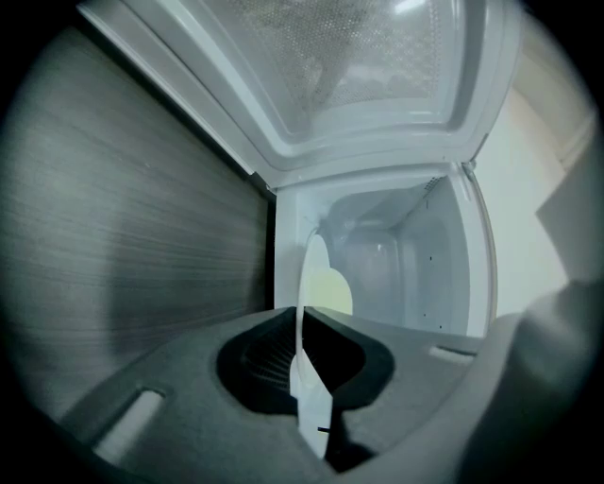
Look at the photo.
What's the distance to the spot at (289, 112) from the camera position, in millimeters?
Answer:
89 mm
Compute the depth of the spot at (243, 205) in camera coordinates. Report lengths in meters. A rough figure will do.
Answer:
0.15 m
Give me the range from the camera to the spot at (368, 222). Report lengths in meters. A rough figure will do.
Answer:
0.34 m
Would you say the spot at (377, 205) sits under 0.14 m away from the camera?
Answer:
nope
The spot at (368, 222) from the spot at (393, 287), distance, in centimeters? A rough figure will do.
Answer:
18 cm
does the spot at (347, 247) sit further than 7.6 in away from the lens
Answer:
yep
